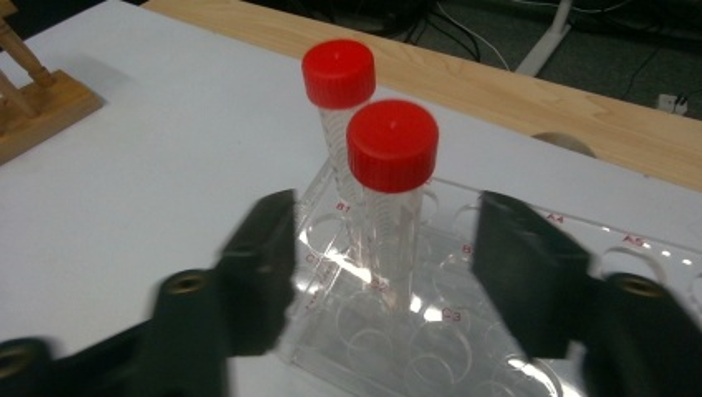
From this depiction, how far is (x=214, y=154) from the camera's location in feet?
0.875

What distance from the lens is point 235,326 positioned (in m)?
0.072

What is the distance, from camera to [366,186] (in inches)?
3.27

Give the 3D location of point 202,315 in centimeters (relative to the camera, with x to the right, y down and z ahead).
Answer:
(-2.3, 1.9, 5.7)

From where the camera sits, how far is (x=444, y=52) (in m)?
1.418

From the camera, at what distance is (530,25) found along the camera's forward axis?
4.831ft

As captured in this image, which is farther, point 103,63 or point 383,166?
point 103,63

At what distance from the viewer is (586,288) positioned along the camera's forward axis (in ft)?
0.219

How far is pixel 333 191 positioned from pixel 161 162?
184 millimetres

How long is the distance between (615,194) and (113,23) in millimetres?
522

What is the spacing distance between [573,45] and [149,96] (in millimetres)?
1544

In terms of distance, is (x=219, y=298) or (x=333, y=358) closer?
(x=219, y=298)

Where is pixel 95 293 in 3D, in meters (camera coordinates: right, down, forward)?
(-0.147, 0.055, 0.205)

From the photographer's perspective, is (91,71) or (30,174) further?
(91,71)

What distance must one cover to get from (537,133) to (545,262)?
0.790 ft

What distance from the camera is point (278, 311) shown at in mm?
79

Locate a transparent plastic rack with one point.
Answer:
(462,348)

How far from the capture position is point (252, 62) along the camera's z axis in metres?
0.339
